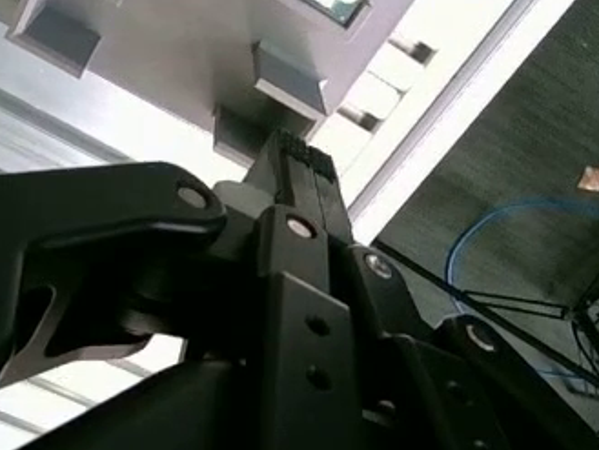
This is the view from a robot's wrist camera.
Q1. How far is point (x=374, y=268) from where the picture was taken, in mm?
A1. Close to 128 millimeters.

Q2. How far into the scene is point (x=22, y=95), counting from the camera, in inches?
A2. Around 12.9 inches.

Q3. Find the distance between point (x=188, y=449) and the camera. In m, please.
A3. Looks like 0.075 meters.

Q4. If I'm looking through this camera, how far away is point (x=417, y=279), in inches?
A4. Maybe 57.9 inches.

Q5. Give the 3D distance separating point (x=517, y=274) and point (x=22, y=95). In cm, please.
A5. Around 129.2 centimeters, point to point.

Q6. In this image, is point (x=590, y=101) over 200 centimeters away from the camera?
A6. no

